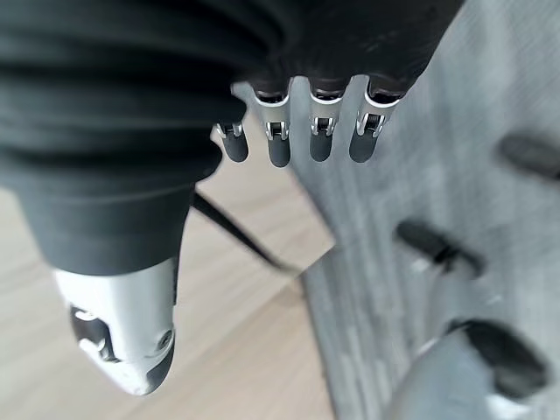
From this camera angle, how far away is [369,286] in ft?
2.394

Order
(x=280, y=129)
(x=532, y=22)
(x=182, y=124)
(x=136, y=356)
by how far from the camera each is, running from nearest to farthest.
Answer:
(x=182, y=124)
(x=136, y=356)
(x=280, y=129)
(x=532, y=22)

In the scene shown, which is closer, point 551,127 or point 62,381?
point 62,381

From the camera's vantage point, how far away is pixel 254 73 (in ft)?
0.210

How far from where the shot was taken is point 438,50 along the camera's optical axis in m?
0.528

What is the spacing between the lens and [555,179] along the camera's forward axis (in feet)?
1.579

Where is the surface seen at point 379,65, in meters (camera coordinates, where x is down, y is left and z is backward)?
(-0.045, -0.032, -0.078)

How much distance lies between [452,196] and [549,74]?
24.8 cm

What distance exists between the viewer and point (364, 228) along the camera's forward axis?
69.8 cm

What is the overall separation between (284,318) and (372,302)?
0.791ft

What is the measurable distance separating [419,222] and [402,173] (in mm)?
118

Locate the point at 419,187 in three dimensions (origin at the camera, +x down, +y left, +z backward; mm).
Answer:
(-75, -337, -607)

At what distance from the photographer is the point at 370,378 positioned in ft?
2.622

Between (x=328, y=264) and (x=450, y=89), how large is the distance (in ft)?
1.593

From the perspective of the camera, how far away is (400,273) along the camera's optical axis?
67.4 centimetres

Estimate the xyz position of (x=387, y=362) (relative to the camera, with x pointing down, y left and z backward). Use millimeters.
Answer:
(388, -332, -757)

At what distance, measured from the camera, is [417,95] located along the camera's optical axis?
566 mm

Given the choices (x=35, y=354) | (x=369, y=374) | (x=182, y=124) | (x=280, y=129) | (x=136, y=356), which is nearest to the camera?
(x=182, y=124)

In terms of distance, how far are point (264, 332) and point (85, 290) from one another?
2.268 ft

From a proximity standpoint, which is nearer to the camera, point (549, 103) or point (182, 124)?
point (182, 124)

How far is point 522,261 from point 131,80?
73.1 centimetres

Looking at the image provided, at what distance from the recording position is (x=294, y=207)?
712 mm

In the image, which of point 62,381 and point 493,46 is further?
point 493,46
